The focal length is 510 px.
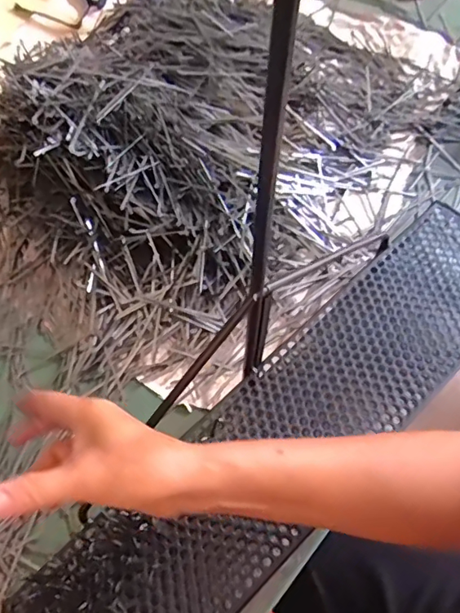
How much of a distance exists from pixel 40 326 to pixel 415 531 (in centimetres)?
49.7

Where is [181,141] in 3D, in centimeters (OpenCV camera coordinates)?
(-6.5, -21.7, 69.5)

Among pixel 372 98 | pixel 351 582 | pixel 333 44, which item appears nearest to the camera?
pixel 351 582

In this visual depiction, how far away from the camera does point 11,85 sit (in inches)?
24.40

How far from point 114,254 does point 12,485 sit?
0.421 m

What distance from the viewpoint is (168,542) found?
1.366 feet

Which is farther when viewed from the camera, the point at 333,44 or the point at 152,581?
the point at 333,44

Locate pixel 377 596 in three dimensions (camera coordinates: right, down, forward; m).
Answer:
(0.154, 0.304, 0.506)

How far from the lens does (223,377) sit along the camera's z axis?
0.594 metres

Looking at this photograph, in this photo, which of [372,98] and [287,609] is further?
[372,98]

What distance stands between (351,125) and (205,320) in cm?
40.7

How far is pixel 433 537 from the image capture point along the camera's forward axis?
34.0 cm

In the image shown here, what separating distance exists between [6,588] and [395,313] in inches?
19.06

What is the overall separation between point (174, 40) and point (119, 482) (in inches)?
26.50

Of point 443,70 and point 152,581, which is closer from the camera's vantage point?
point 152,581

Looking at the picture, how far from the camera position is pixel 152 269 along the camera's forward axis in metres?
0.643

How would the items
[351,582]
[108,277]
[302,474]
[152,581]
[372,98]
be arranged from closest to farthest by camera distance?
[302,474] < [152,581] < [351,582] < [108,277] < [372,98]

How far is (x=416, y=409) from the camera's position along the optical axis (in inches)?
19.28

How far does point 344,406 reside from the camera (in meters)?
0.477

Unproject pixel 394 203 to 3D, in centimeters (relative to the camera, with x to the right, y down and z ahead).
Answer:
(23.3, -14.4, 73.6)

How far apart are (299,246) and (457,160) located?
11.55 inches

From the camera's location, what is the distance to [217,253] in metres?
0.610

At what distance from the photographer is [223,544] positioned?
0.418 m
